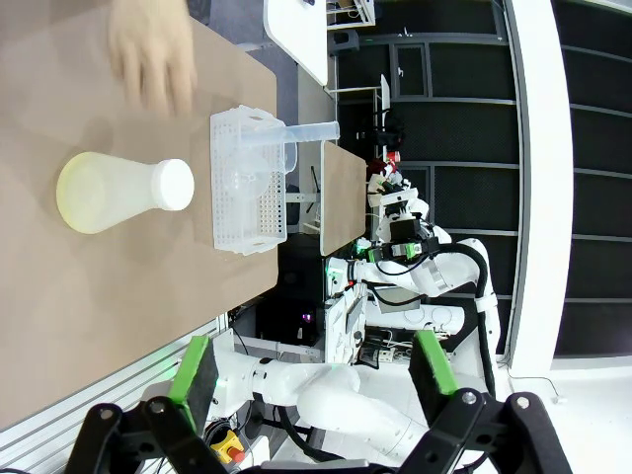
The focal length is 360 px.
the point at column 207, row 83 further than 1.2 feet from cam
yes
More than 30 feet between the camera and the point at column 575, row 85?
no
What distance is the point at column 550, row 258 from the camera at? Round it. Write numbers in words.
fourteen feet
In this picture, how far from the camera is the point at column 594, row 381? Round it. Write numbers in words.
twelve feet
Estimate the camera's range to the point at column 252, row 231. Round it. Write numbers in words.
three feet
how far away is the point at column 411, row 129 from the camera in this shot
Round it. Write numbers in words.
sixteen feet
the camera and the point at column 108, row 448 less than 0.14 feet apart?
no
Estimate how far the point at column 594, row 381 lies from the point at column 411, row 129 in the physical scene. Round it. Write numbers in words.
fifteen feet
